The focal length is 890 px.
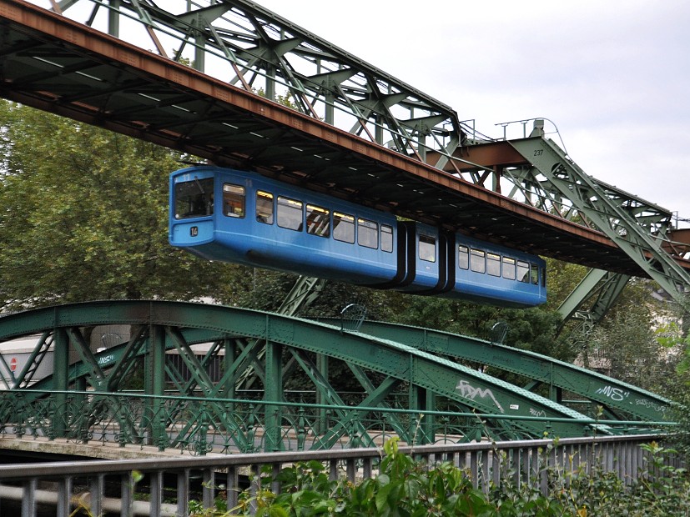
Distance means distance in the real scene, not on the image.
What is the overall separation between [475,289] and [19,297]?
73.3 feet

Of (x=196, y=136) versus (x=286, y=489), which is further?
(x=196, y=136)

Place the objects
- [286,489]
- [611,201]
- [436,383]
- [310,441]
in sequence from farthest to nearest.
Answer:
[611,201], [310,441], [436,383], [286,489]

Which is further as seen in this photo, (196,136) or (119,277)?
(119,277)

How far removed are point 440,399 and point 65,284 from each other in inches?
716

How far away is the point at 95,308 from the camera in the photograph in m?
25.6

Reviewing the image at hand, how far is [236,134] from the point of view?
2230 centimetres

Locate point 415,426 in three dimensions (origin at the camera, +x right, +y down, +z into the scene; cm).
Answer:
(155, 372, 1975)

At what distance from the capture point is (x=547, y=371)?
24.5m

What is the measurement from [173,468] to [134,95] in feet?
53.0

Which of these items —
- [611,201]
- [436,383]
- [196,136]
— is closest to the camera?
[436,383]

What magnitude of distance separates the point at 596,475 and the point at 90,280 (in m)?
35.5

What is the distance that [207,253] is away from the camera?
22.6m

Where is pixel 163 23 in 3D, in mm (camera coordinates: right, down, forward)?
(-4338, -5601, 21276)

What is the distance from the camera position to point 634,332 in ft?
118

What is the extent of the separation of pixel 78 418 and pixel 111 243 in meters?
15.9

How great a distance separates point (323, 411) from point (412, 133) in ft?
36.8

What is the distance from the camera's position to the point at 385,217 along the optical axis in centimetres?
2814

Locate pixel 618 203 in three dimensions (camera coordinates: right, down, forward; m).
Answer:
(12.53, -2.50, 40.78)

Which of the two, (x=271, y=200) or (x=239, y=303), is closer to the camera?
(x=271, y=200)

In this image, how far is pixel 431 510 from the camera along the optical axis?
16.6 ft

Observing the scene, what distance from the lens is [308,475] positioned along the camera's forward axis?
17.9 feet

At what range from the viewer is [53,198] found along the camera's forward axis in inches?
1575
